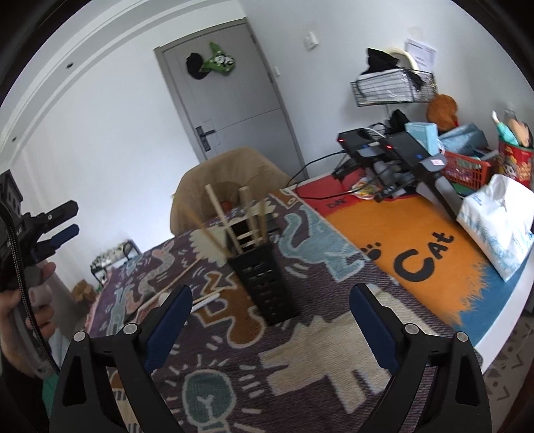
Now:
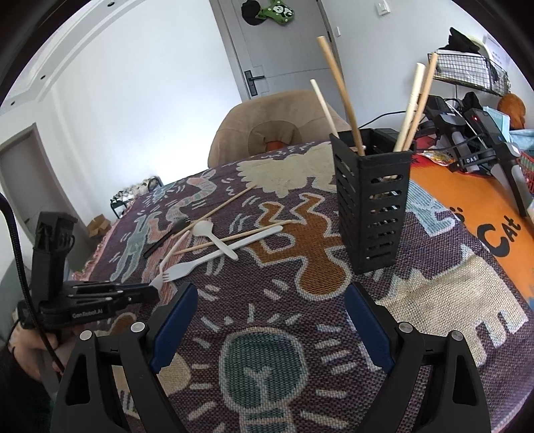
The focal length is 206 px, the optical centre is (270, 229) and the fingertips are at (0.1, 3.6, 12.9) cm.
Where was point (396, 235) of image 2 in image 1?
[285, 297]
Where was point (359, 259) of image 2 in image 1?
[264, 317]
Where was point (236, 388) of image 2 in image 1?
[193, 410]
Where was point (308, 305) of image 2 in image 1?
[234, 352]
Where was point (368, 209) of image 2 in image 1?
[252, 286]
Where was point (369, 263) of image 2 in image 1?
[275, 317]
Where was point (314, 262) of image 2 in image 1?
[240, 320]
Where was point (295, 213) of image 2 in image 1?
[229, 280]
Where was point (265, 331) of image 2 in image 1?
[206, 371]
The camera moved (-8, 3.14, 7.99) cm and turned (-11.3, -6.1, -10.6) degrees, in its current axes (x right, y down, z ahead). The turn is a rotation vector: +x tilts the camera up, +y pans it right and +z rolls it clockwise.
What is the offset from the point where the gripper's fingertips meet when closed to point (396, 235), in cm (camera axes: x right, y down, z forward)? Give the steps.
In image 1: (285, 297)
Lens distortion: too large to triangulate
Estimated depth ~ 16.1 cm
Right of the camera ~ 11.4 cm
Down from the camera ~ 0.6 cm
From the fingertips = (right, down, depth) - fingertips = (11.4, 0.6, 16.1) - (0.1, 3.6, 12.9) = (11.3, -3.0, 3.2) cm
Is that point where the fingertips would close? no
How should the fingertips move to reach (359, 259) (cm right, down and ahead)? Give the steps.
In image 1: (264, 317)
Lens distortion: too large to triangulate
Estimated depth ~ 17.9 cm
Right of the camera ~ 8.4 cm
Down from the camera ~ 2.9 cm
From the fingertips = (right, down, depth) - fingertips = (8.4, 2.9, 17.9) - (0.1, 3.6, 12.9) = (8.3, -0.7, 5.0) cm
Is that point where the fingertips would close? no
